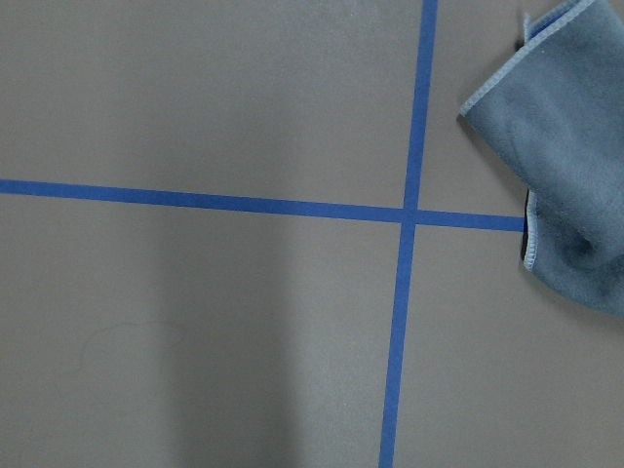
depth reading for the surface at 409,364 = 0.320 m
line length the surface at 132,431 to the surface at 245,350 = 0.106 m
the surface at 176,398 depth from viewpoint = 0.331 m
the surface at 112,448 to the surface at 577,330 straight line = 0.348 m
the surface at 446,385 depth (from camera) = 0.320 m
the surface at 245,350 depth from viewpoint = 0.326 m
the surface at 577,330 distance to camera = 0.313 m
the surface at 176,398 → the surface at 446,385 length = 0.195 m
